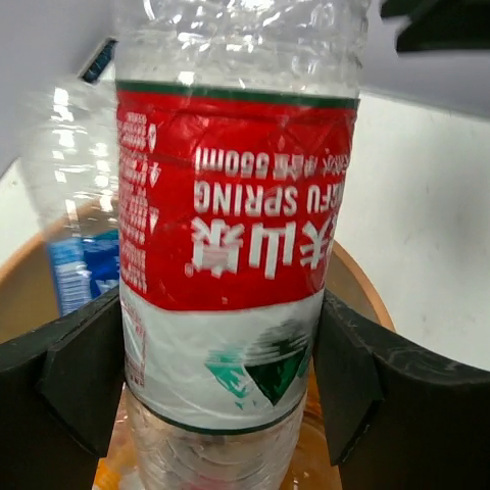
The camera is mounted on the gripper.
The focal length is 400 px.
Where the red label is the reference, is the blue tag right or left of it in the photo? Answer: left
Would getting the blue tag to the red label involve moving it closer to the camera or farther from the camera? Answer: closer
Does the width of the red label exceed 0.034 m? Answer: yes
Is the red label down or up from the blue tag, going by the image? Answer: up
